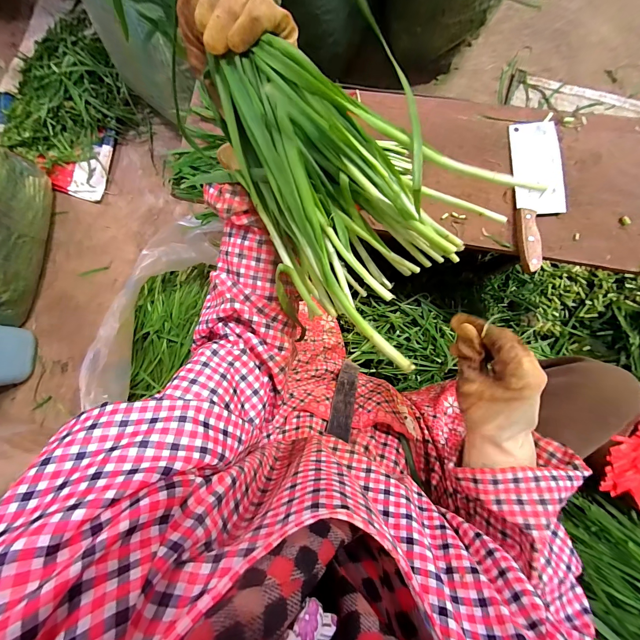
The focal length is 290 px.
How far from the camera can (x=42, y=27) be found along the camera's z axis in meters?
1.06

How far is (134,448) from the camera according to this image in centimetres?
17.4

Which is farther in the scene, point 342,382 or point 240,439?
point 342,382

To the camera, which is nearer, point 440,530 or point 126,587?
point 126,587

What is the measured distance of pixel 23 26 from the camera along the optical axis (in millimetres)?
1047

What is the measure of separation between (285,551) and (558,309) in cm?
88.7

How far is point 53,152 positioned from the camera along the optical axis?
1.00 metres

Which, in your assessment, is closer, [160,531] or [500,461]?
[160,531]

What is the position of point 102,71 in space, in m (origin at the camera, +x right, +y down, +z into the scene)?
(-0.731, -0.836, 0.978)

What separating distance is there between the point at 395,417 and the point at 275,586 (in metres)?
0.29

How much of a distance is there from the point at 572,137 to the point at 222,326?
690 mm

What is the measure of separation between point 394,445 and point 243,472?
0.776 feet

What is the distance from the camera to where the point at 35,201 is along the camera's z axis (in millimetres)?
915

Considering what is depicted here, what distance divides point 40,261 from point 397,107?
1175 mm

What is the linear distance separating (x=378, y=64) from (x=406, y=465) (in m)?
1.12

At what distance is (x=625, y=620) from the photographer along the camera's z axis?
0.45 metres

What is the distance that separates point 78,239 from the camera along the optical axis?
1000mm

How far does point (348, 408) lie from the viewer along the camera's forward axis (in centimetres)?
40.3

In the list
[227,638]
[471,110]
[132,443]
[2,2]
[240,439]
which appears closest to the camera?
[227,638]

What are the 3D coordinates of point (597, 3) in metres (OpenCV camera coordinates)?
(0.885, -1.010, 0.929)

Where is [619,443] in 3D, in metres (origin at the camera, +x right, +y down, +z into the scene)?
(0.626, 0.259, 0.609)

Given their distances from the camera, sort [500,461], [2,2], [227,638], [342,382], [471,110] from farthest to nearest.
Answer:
[2,2] > [471,110] > [342,382] > [500,461] > [227,638]

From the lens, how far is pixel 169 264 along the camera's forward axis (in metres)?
0.69
